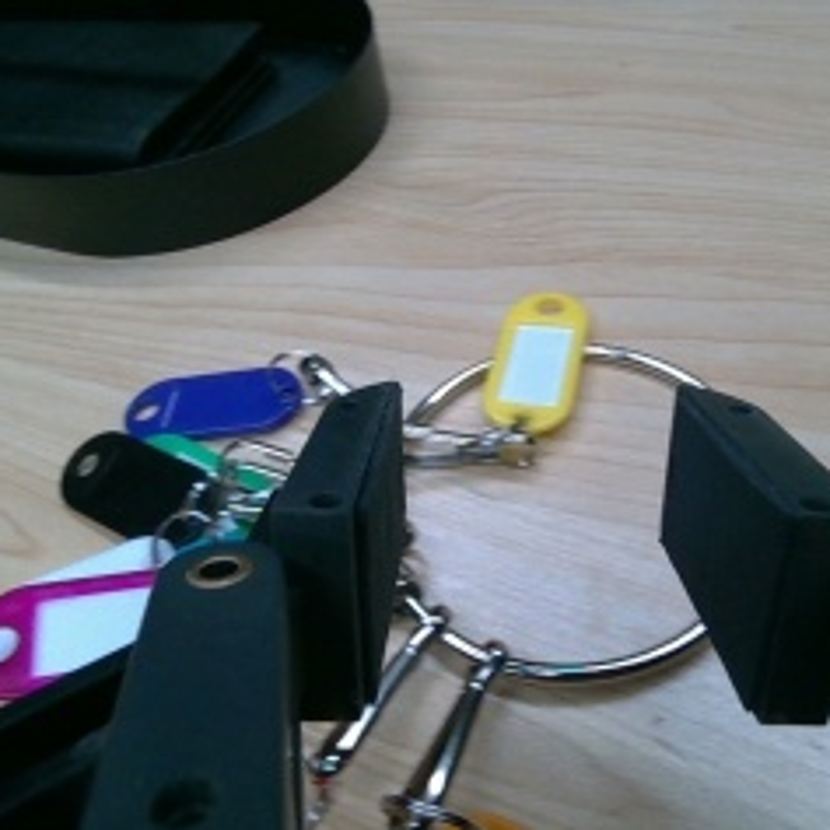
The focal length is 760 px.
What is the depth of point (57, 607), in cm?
14.3
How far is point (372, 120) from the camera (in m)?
0.271
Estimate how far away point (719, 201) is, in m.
0.233
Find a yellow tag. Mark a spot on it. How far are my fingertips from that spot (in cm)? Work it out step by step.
Where the fingertips would meet: pixel (535, 464), depth ≈ 11.2 cm
Yellow tag: pixel (530, 393), depth ≈ 17.9 cm
Forward = object depth − fingertip depth = 17.9 − 11.2 = 6.7 cm
Right of the fingertips ≈ 0.4 cm
Down from the fingertips ≈ -1.3 cm
Distance = √(forward² + right² + down²) = √(6.7² + 0.4² + (-1.3)²) = 6.8 cm
